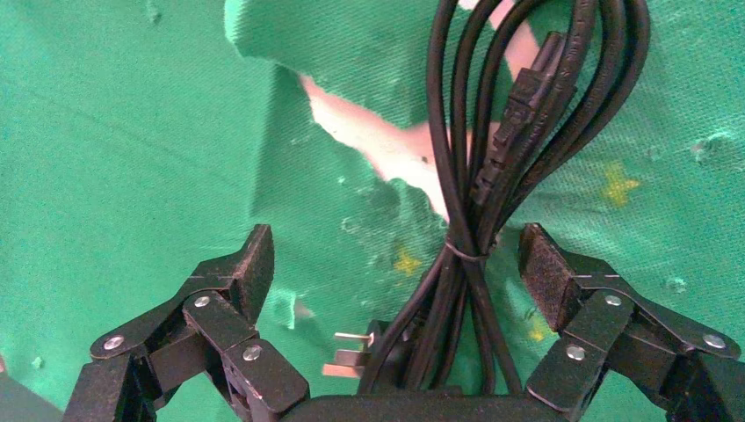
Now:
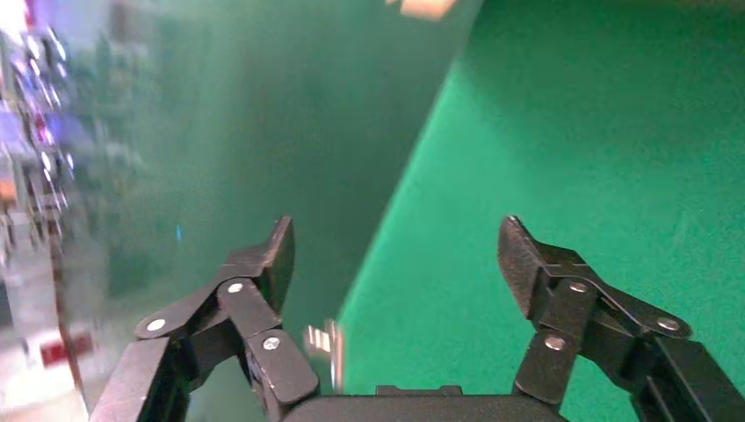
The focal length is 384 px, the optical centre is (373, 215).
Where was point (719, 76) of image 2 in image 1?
out of view
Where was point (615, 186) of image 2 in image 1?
[110, 18]
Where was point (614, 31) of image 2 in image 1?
out of view
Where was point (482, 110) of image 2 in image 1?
out of view
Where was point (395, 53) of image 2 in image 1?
out of view
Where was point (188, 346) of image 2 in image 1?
on the gripper
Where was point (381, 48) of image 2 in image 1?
out of view
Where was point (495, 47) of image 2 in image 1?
out of view
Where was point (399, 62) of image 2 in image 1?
out of view
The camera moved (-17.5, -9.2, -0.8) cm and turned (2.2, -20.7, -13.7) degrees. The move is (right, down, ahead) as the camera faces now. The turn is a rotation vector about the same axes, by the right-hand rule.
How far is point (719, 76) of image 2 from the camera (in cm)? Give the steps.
Match in image 1: out of view, so can't triangulate
Depth: about 18.9 cm
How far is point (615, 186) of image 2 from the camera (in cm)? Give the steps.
Match in image 1: (110, 18)
Lens distortion: small
Corrected for the turn = (110, 18) rotated by (-2.2, 20.7, 13.7) degrees = (323, 28)
Disparity in x = 323 - 615 = -292 px
Pixels from centre = 323 - 373 = -50 px
Depth = (focal length * move right - pixels from centre * move ahead) / disparity = (384 * (-17.5) - (-50) * (-0.8)) / (-292) = (-6720 - 40) / (-292) = -6760 / (-292) = 23.2 cm
